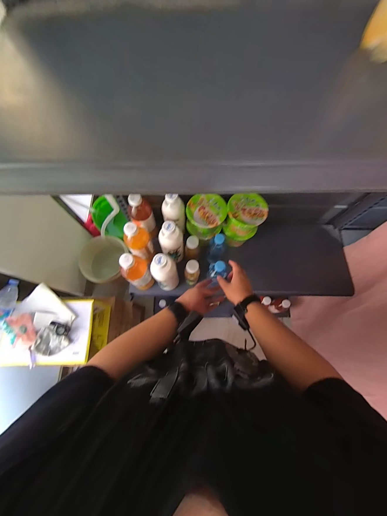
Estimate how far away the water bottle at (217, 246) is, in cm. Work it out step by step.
Endpoints: (220, 232), (214, 263)
Real size: about 11.9 cm
Apparent size = sqrt((220 - 214)^2 + (263 - 232)^2) = 32 px
Focal length: about 210 px
Depth = focal length * real size / apparent size = 210 * 11.9 / 32 = 78.1 cm
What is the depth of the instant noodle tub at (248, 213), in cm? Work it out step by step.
Endpoints: (227, 211), (268, 211)
Real size: about 14.8 cm
Apparent size = 268 - 227 = 41 px
Depth = focal length * real size / apparent size = 210 * 14.8 / 41 = 75.8 cm
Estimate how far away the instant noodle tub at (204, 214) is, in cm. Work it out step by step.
Endpoints: (206, 193), (206, 241)
Real size: about 17.1 cm
Apparent size = 241 - 193 = 48 px
Depth = focal length * real size / apparent size = 210 * 17.1 / 48 = 74.8 cm
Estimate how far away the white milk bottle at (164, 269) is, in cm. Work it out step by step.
Endpoints: (164, 254), (164, 290)
Real size: about 12.4 cm
Apparent size = 290 - 254 = 36 px
Depth = focal length * real size / apparent size = 210 * 12.4 / 36 = 72.3 cm
